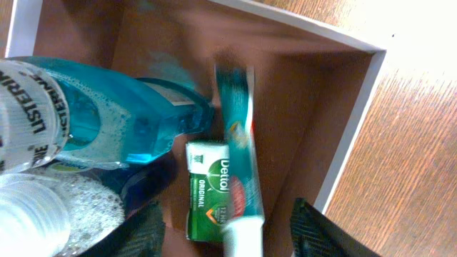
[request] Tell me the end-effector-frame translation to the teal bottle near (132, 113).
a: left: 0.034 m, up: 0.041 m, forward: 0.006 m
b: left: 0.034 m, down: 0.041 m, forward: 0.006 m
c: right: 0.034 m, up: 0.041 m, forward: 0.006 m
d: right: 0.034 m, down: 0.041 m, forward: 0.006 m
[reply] a
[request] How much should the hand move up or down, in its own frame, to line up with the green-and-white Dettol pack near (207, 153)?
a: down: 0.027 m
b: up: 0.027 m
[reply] a
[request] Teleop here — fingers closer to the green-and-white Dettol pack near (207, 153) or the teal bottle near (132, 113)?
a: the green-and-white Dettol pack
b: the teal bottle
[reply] b
